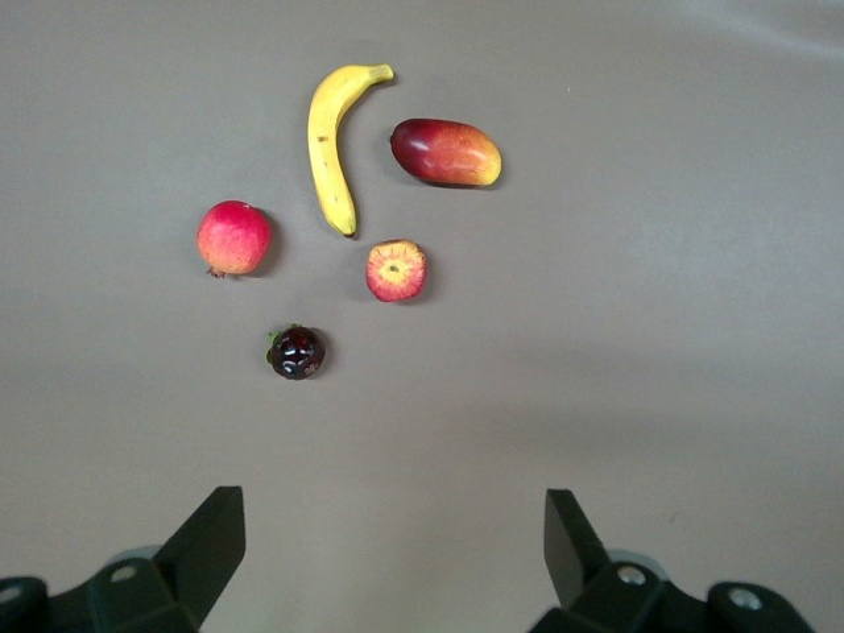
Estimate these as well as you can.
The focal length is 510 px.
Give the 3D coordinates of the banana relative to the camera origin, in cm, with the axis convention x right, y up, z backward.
-9.1, 25.0, -54.6
